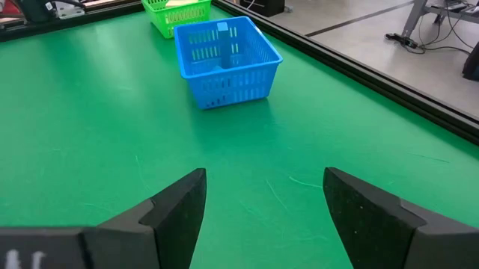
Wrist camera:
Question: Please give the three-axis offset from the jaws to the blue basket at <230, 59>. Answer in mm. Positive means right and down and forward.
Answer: (-25, -36, 274)

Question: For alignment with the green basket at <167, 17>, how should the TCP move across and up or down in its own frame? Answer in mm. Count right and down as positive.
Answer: (-139, -102)

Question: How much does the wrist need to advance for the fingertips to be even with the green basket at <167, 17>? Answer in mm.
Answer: 373

